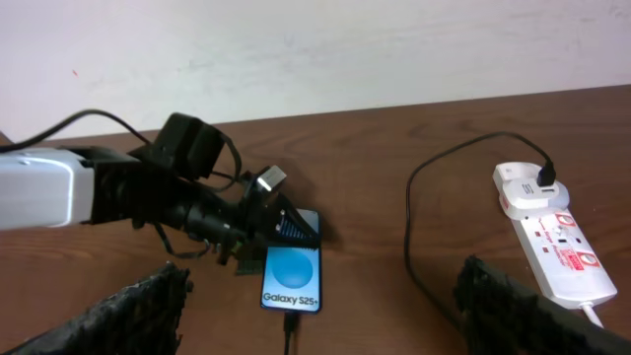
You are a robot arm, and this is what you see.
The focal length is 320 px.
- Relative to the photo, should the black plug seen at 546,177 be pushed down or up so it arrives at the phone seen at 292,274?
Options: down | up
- down
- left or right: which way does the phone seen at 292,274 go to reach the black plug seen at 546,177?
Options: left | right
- right
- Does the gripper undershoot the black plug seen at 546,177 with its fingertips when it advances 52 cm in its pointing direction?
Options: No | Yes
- No
